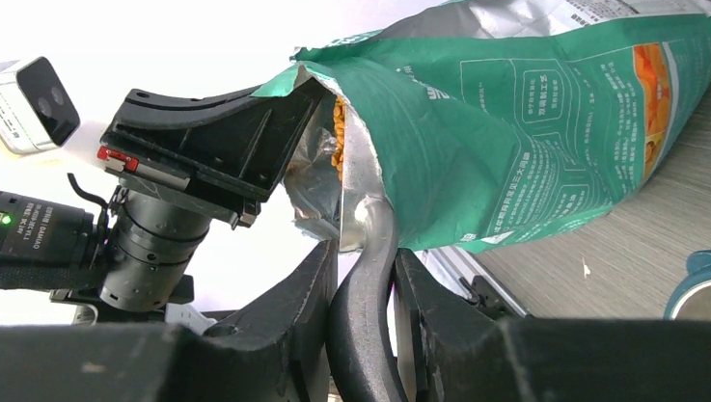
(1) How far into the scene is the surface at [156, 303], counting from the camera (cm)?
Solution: I'd estimate 31 cm.
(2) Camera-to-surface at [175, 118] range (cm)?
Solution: Its depth is about 24 cm.
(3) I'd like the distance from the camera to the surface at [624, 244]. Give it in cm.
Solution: Estimated at 41 cm.
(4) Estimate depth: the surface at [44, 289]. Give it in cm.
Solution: That's 27 cm.
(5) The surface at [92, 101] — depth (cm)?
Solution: That's 66 cm.
